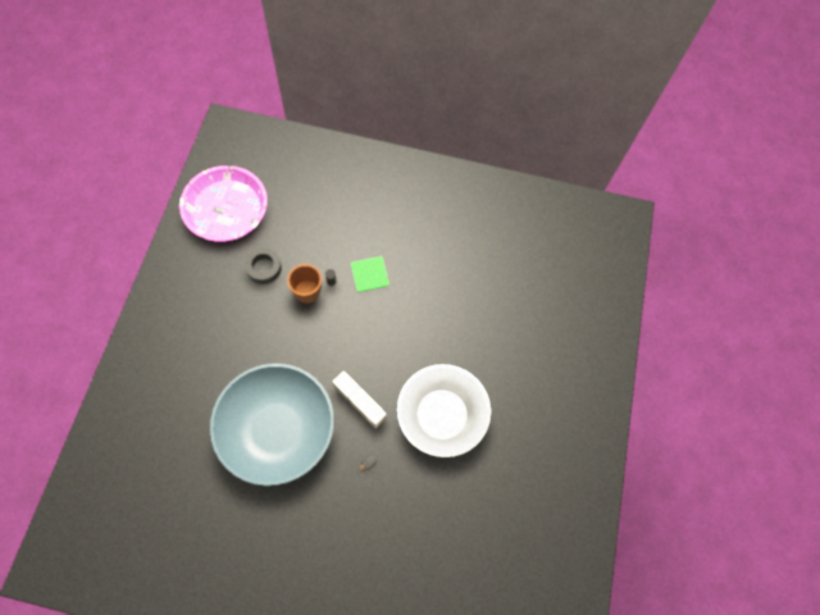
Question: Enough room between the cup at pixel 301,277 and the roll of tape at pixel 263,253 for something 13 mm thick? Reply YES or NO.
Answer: YES

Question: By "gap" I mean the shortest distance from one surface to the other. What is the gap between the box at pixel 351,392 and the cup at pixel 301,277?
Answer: About 119 mm

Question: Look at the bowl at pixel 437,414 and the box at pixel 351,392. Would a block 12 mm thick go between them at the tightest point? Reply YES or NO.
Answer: YES

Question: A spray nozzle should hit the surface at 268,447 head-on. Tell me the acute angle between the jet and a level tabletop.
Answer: About 90 deg

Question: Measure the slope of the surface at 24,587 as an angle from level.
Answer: About 0 deg

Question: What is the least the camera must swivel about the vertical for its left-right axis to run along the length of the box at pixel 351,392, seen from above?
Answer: About 45 deg

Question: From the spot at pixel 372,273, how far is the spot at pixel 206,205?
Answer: About 277 mm

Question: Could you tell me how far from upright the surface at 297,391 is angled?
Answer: About 52 deg

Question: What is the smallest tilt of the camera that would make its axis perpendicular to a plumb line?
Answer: About 68 deg

